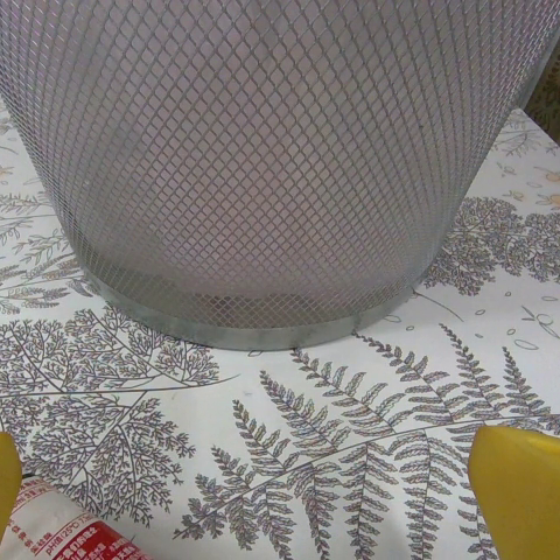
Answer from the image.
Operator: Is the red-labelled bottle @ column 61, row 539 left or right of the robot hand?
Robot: left
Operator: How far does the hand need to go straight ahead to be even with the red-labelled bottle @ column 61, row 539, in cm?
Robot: 0.8cm
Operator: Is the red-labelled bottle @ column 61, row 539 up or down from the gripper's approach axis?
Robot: down
